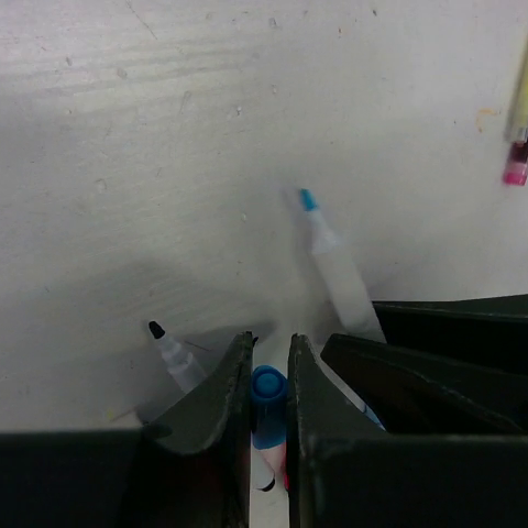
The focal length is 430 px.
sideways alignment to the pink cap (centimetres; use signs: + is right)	12.0
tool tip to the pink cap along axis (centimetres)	10.5
